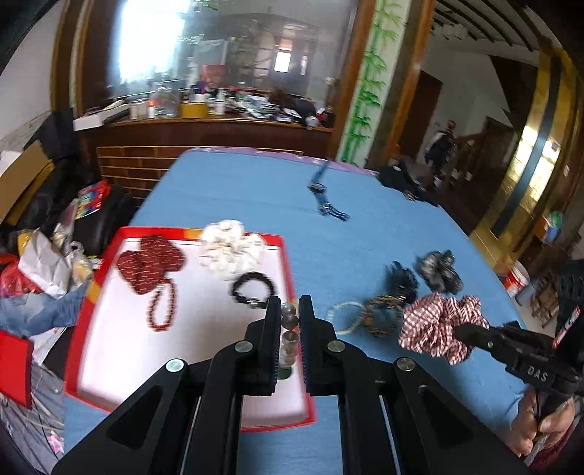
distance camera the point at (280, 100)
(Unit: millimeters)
Maybe 751 mm.
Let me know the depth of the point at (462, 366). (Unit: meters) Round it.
Roughly 0.24 m from the viewpoint.
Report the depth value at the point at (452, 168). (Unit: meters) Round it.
Roughly 2.53 m.
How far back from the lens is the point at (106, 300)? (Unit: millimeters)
About 215 mm.
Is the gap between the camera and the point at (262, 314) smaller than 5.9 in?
No.
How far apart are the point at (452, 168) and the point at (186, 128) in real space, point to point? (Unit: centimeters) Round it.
I get 340 cm.
